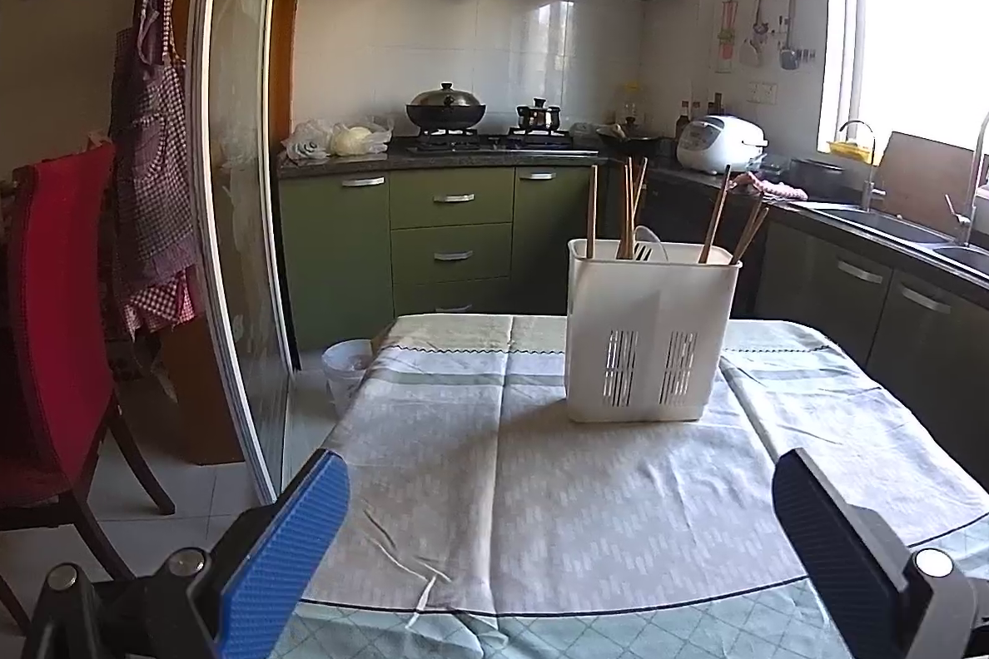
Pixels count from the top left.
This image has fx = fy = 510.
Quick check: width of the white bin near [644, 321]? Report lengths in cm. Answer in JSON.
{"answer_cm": 13.8}
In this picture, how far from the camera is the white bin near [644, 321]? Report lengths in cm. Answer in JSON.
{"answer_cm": 42.3}
